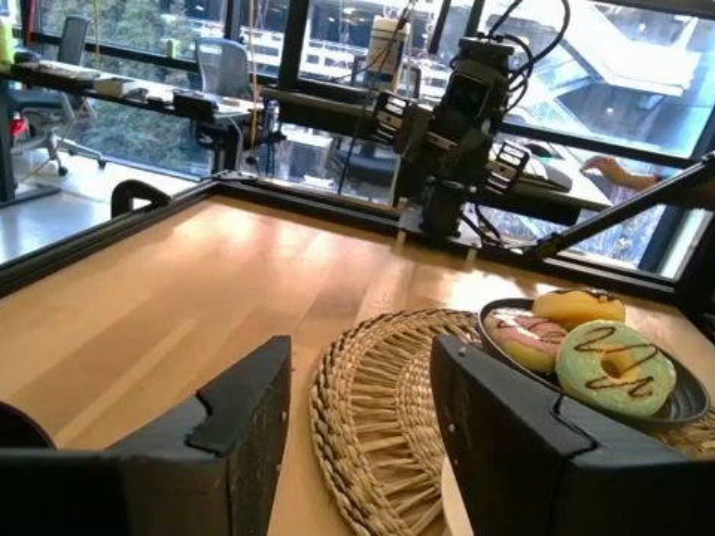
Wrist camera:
Aiming the tool tip at the black plate at (x=685, y=407) without moving forward requires 28.7 centimeters to the right and 18.1 centimeters down.
The straight-line distance between the gripper tips and the green donut at (x=612, y=367) is 35.7 centimeters.
Measured at the fingertips, my distance to the pink-iced donut at (x=523, y=334) is 35.8 centimeters.
Projected onto the approach axis, the distance from the fingertips to the black plate at (x=685, y=407) comes to 23.4 centimeters.
